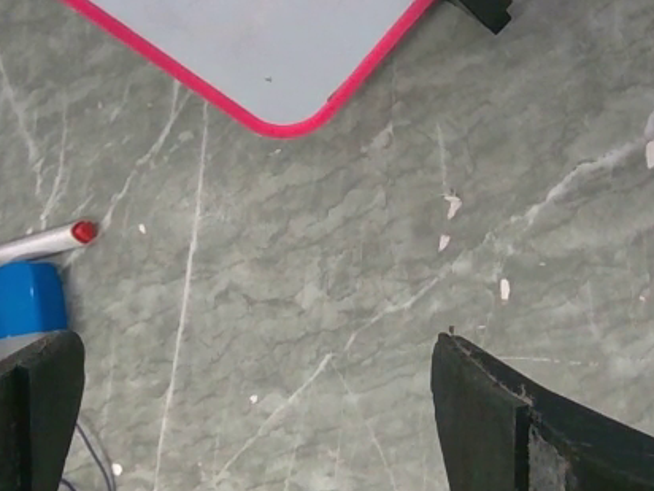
Could you check which is nearer to the camera, pixel (51, 410) or pixel (62, 110)? -> pixel (51, 410)
What's the as-the-crow-flies distance from pixel (337, 433) to pixel (62, 110) (centimeters)? Leave out the unit. -> 23.8
State how much farther from the camera pixel (337, 433) is than pixel (45, 356). [centimeters] Leave out the unit. -> 19.0
Pixel (450, 54) — depth (centimeters)? Leave out the unit. -> 29.8
farther from camera: pixel (567, 247) or pixel (113, 186)? -> pixel (113, 186)
How far do you reckon pixel (567, 247) is from pixel (450, 54) (centimeters)? Leave out the unit. -> 9.4
